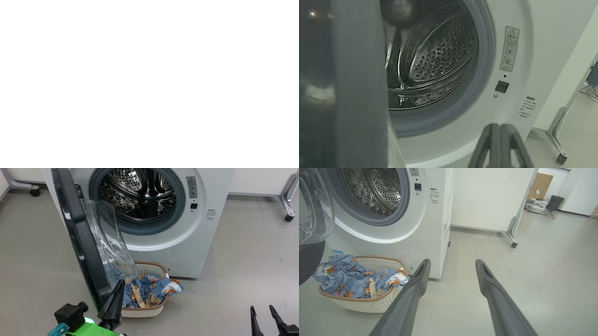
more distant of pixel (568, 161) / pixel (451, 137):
pixel (568, 161)
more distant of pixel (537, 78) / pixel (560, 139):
pixel (560, 139)
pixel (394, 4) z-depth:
477 mm
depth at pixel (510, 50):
502 mm
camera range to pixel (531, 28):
472 mm
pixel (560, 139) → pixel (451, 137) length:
1189 mm
